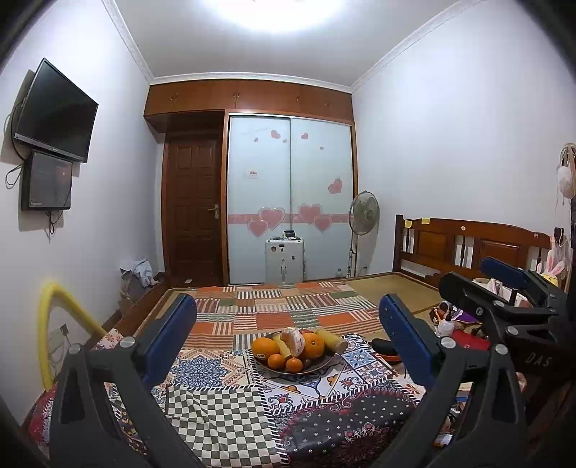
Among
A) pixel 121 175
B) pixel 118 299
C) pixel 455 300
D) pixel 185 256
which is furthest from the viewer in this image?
pixel 185 256

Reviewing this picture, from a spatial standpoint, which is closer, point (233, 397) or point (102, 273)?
point (233, 397)

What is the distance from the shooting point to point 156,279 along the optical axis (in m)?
2.50

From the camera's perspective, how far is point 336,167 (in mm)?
2481

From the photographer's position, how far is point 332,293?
4.590ft

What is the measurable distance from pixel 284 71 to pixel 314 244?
6.857ft

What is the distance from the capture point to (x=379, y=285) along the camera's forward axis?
59.02 inches

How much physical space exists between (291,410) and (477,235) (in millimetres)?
1396

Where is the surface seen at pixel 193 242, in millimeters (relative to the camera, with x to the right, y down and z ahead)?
(-1271, 138, 2760)

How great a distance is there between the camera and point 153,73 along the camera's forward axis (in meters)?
1.71

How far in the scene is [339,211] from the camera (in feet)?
8.28

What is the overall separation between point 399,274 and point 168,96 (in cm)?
306.3

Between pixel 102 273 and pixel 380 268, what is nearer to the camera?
pixel 102 273

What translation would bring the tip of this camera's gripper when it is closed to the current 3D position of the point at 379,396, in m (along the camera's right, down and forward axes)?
(0.176, 0.281, 0.182)

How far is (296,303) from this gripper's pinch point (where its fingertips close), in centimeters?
119.4

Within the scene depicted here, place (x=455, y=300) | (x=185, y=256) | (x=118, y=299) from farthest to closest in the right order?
(x=185, y=256)
(x=118, y=299)
(x=455, y=300)

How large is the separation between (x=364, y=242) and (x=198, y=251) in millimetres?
2096

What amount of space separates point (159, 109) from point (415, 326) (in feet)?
9.23

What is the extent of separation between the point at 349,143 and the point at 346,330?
2.25m

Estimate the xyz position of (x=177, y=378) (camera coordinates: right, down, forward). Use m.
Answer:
(-0.238, 0.312, 0.352)

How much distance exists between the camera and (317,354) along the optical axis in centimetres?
43.4

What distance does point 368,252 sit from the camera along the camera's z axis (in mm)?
2330

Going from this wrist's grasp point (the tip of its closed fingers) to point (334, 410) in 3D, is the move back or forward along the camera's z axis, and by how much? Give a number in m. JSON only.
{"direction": "forward", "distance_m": 0.158}

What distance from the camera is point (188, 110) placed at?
2.02 meters

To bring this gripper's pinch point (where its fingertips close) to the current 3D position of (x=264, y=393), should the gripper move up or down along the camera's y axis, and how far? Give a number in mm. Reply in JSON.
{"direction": "down", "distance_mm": 280}

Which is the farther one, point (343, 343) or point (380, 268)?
point (380, 268)

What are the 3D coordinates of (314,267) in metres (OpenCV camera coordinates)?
(0.295, 0.397, 2.497)
